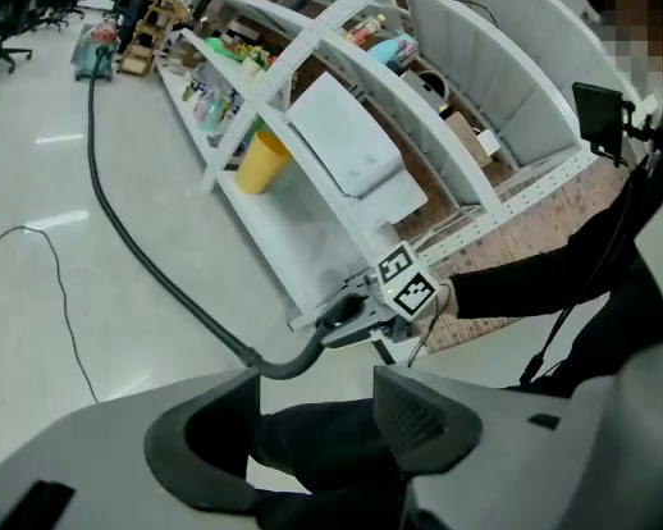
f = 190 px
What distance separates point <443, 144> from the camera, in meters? 0.498
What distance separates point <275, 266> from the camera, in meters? 0.944
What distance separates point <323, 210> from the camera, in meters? 1.442
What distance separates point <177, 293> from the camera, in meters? 0.597
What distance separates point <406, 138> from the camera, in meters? 1.080
